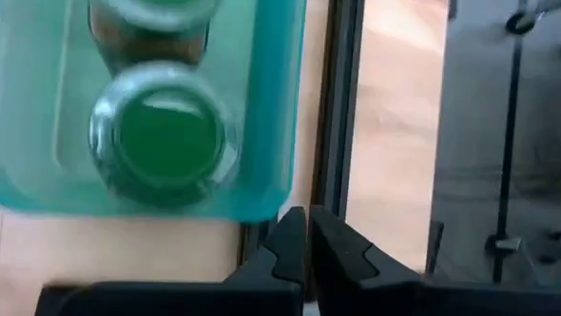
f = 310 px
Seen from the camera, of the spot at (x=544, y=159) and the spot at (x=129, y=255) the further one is the spot at (x=544, y=159).
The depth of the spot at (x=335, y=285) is 0.073 m.
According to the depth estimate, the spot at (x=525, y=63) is 1.706 m from the camera.
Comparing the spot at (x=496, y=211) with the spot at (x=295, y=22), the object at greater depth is the spot at (x=496, y=211).
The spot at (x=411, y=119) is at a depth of 0.282 m.
